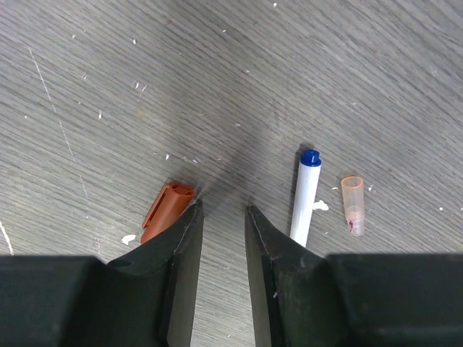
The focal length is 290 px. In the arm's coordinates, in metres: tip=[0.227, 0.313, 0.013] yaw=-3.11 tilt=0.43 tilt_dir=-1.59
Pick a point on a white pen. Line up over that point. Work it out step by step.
White pen: at (311, 163)
Spot straight below the gripper: (223, 208)
Offset right in the picture: about 0.041 m
Offset up in the picture: about 0.030 m
Picture right, in the arm's axes = (cos(yaw), sin(yaw)) = (cos(-3.11), sin(-3.11)) = (-1.000, -0.032)
Picture up, in the arm's axes = (-sin(yaw), cos(yaw)) = (0.032, -1.000)
Move = offset right * picture right + offset up * picture up = 0.041 * (-1.000, -0.032) + 0.030 * (0.032, -1.000) = (-0.040, -0.031) m
Goal = tip + move = (0.227, 0.313) + (-0.040, -0.031) = (0.187, 0.282) m
Length of the move = sqrt((-0.040)^2 + (-0.031)^2) = 0.051 m
Lined up before moving (within 0.02 m)? 0.051 >= 0.02, so no
